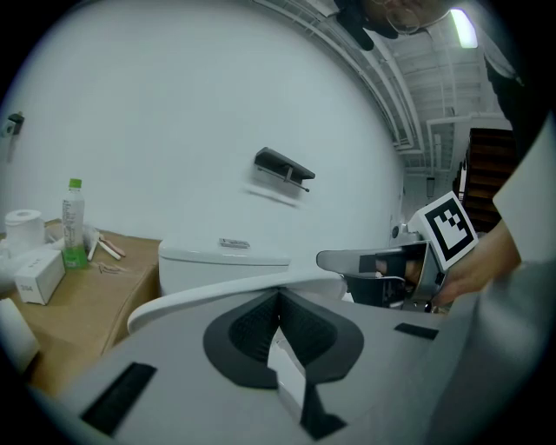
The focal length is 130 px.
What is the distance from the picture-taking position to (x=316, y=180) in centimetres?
74.0

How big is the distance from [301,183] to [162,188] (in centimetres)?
63.7

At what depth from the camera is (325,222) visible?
82.8cm

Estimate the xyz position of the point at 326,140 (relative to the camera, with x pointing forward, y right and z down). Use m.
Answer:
(0.743, 0.327, -0.536)

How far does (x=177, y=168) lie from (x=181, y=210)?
0.160 meters

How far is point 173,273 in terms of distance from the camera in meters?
0.239

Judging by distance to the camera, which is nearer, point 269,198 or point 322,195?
point 269,198

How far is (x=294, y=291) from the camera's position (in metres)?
0.098

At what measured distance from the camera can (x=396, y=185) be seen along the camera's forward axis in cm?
175.4

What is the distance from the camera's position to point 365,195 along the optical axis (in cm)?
109.4

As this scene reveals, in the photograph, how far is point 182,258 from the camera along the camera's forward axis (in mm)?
246

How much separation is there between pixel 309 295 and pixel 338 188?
36.27 inches

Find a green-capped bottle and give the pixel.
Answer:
(74, 223)

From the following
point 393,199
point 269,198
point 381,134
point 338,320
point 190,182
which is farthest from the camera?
point 393,199

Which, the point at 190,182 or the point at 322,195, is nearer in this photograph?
the point at 190,182

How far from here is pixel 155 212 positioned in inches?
14.97

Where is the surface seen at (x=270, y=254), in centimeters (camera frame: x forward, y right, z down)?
(38.1, -1.6, 9.4)

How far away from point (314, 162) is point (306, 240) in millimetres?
459
